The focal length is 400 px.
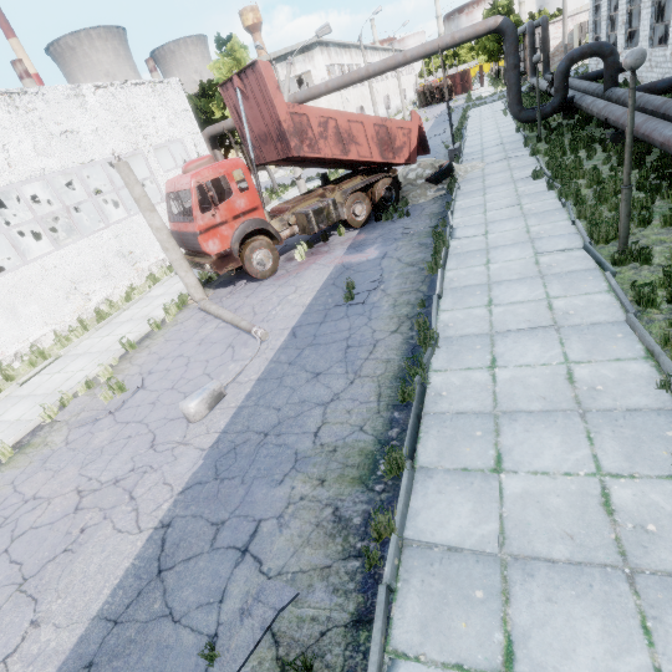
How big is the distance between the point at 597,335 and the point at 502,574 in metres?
4.14

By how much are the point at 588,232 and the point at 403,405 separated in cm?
614

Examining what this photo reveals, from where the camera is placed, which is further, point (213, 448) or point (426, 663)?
point (213, 448)

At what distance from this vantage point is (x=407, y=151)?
15379 millimetres

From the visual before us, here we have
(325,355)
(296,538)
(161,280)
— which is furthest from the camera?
(161,280)

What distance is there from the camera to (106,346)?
40.6 feet

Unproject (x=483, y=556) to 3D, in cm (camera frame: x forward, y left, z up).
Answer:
(391, -145, -217)

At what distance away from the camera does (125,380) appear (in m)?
9.85

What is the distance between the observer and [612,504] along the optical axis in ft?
13.1

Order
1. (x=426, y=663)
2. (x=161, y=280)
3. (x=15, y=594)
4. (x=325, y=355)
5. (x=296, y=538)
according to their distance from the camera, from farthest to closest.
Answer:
1. (x=161, y=280)
2. (x=325, y=355)
3. (x=15, y=594)
4. (x=296, y=538)
5. (x=426, y=663)

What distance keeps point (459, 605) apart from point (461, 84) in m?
75.5

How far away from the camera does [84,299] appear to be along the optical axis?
15599 millimetres

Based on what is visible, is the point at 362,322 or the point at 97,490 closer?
the point at 97,490

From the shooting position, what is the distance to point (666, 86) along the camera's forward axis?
15.8m

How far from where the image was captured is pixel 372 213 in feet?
53.7

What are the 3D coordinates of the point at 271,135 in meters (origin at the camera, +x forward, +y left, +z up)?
(13.00, 2.09, 6.54)

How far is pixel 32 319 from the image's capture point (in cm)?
1382

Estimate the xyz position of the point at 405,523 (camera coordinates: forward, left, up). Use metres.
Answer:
(4.40, -0.76, -2.08)

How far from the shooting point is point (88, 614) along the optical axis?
182 inches

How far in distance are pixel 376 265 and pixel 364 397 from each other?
228 inches

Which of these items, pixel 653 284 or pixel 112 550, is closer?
pixel 112 550

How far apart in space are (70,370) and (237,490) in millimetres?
8812

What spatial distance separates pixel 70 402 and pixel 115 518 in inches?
193
